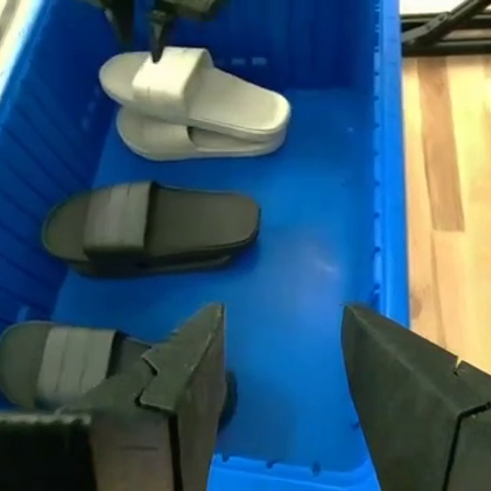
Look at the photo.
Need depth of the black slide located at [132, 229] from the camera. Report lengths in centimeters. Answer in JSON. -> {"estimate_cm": 49.2}
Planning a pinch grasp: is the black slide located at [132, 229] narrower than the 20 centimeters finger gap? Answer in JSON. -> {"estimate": true}
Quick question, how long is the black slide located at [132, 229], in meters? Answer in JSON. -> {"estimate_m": 0.254}
